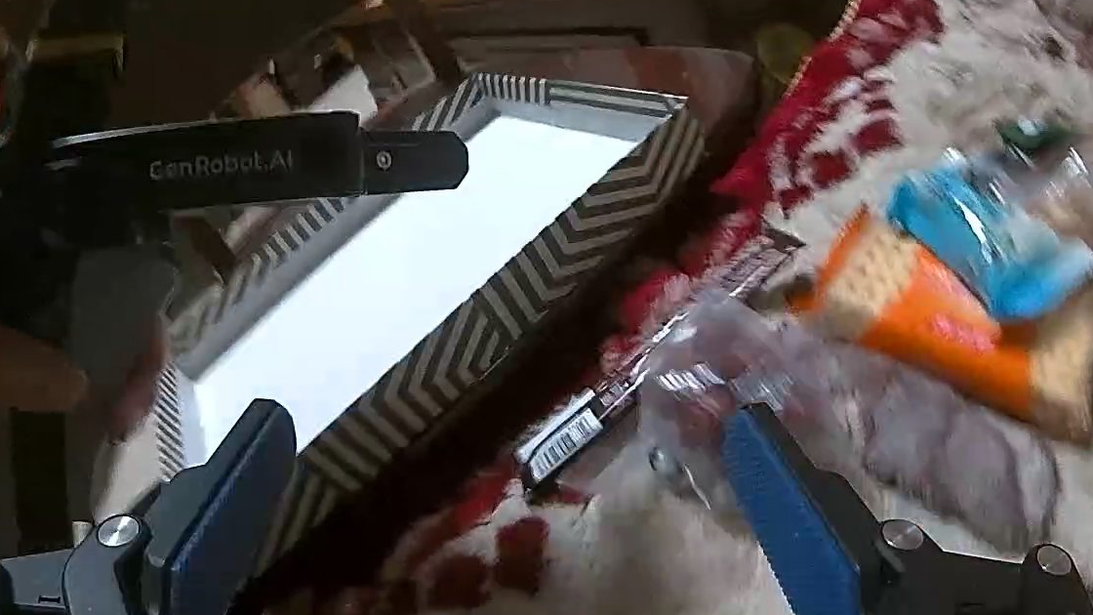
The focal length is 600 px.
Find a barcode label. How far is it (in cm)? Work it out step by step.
Location: (579, 431)
Edges: (529, 475), (597, 415)
Size in pixels = √((597 - 529)² + (475 - 415)²) = 91 px
Real size ≈ 3.5 cm
Distance = focal length · real size / size in pixels = 600 · 3.5 / 91 = 23.1 cm
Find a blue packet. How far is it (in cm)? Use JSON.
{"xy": [1013, 260], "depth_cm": 13.8}
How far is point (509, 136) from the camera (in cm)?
43.8
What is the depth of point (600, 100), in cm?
35.0
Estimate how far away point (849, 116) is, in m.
0.286
